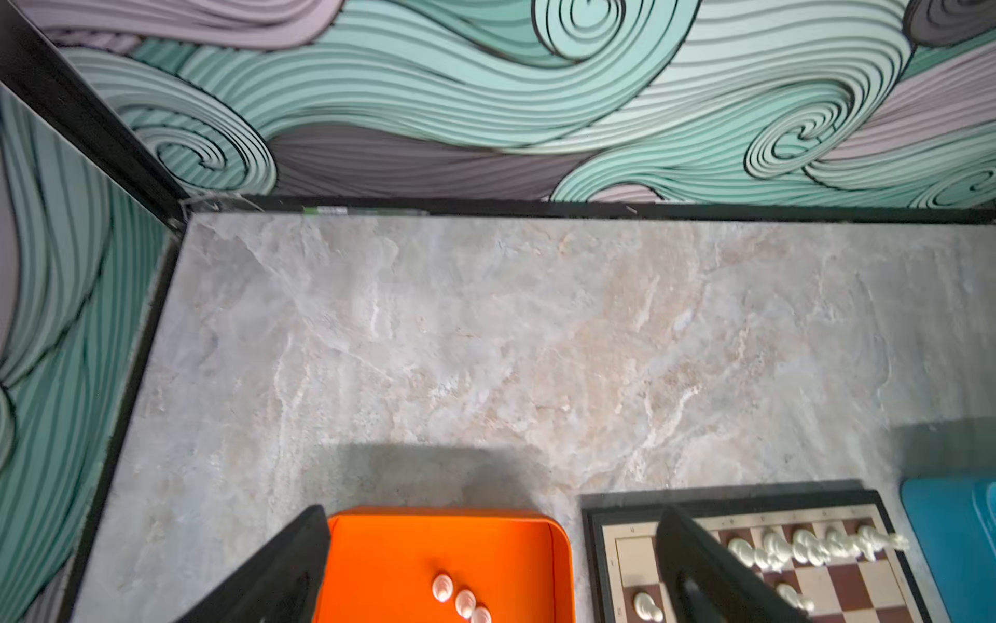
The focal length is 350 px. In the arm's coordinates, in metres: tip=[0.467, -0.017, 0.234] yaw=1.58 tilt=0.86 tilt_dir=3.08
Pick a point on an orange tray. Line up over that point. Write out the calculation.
Orange tray: pixel (503, 552)
Spot straight below the gripper: (465, 491)
Error right in the picture ≈ 0.033 m
Error up in the picture ≈ -0.044 m
Picture right, in the arm's axes = (cos(yaw), sin(yaw)) = (cos(1.58), sin(1.58)) = (-0.009, 1.000)
Picture up, in the arm's axes = (-sin(yaw), cos(yaw)) = (-1.000, -0.009)
Move = error right × picture right + error up × picture up = 0.033 × (-0.009, 1.000) + (-0.044) × (-1.000, -0.009) = (0.044, 0.033) m
Target = tip + move = (0.467, -0.017) + (0.044, 0.033) = (0.511, 0.016) m
Distance to move = √(0.044² + 0.033²) = 0.055 m
Lined up before the move (within 0.02 m)? 0.055 ≥ 0.02, so no
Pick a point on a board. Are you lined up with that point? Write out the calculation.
Board: pixel (859, 591)
Spot straight below the gripper: (465, 491)
Error right in the picture ≈ 0.338 m
Error up in the picture ≈ -0.077 m
Picture right, in the arm's axes = (cos(yaw), sin(yaw)) = (cos(1.58), sin(1.58)) = (-0.009, 1.000)
Picture up, in the arm's axes = (-sin(yaw), cos(yaw)) = (-1.000, -0.009)
Move = error right × picture right + error up × picture up = 0.338 × (-0.009, 1.000) + (-0.077) × (-1.000, -0.009) = (0.074, 0.339) m
Target = tip + move = (0.467, -0.017) + (0.074, 0.339) = (0.541, 0.322) m
Distance to move = √(0.074² + 0.339²) = 0.347 m
Lined up (within 0.02 m)? 0.347 ≥ 0.02, so no
